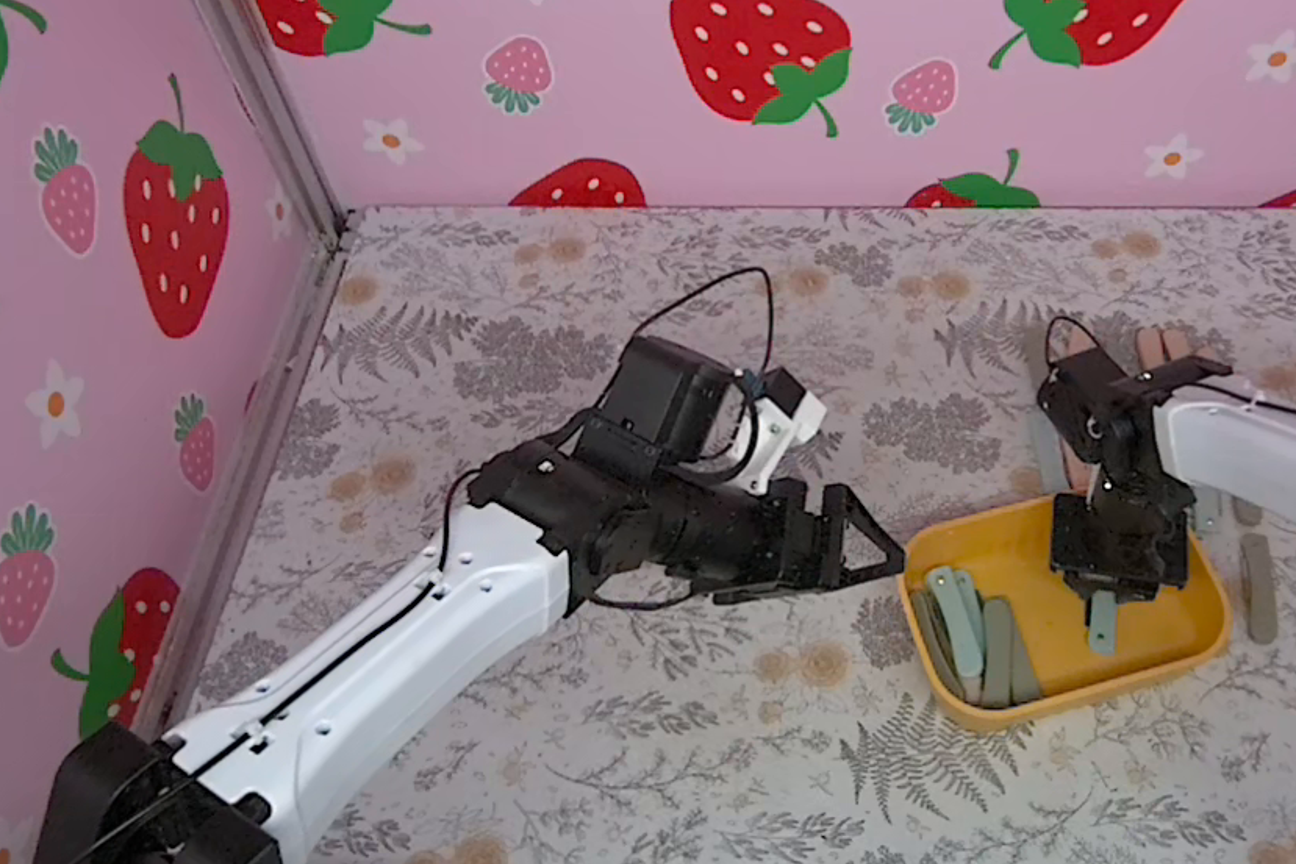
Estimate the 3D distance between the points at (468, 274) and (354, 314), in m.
0.12
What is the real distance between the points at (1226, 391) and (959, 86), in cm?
56.2
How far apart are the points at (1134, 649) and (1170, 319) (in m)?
0.37
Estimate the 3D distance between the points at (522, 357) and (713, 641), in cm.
35.7
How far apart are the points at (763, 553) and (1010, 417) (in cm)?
44.1
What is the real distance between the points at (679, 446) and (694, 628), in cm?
34.3
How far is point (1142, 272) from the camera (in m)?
1.19
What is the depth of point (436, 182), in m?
1.24
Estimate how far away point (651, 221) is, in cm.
123.3
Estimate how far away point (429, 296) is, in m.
1.17
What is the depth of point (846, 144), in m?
1.20
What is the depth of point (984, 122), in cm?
119.2
